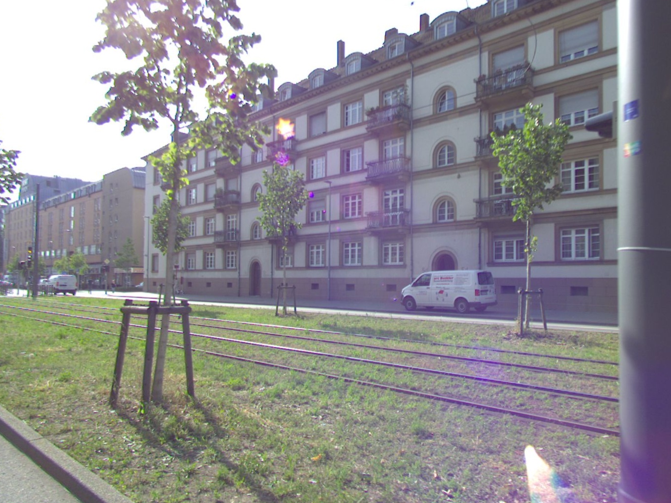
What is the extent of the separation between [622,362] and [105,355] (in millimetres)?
11379

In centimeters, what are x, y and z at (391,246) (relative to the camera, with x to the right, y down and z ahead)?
(362, -29, 3096)

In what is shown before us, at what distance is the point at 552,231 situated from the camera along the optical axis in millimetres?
23408

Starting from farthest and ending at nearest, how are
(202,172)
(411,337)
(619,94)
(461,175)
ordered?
(202,172)
(461,175)
(411,337)
(619,94)

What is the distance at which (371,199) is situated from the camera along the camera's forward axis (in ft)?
106

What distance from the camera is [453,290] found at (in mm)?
22402

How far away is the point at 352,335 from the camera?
15696mm

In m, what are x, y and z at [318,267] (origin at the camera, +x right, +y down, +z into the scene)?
(-1.16, 1.14, 35.90)

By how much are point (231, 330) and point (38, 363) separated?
8502 millimetres

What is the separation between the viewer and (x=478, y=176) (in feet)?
86.6

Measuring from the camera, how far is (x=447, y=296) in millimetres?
22561

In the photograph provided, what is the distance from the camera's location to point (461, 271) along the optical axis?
2698 cm

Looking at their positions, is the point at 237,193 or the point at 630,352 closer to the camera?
the point at 630,352

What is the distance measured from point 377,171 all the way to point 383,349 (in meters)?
21.1

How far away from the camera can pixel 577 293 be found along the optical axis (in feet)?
74.5

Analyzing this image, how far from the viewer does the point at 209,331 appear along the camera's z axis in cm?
1788

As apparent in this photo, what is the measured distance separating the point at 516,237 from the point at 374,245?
9694 mm

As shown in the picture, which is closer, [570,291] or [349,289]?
[570,291]

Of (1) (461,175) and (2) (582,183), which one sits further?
(1) (461,175)

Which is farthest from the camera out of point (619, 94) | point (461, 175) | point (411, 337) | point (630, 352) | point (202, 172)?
point (202, 172)

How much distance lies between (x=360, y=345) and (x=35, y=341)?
9803mm

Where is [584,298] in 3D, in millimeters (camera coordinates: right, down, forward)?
(11782, 2162, 22440)

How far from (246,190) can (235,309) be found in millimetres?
10931
